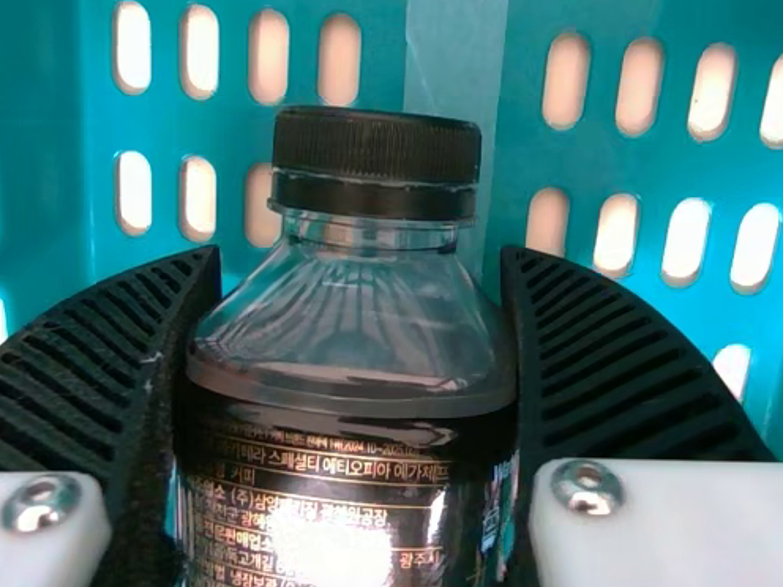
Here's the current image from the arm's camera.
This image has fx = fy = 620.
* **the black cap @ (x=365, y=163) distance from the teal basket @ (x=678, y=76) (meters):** 0.095
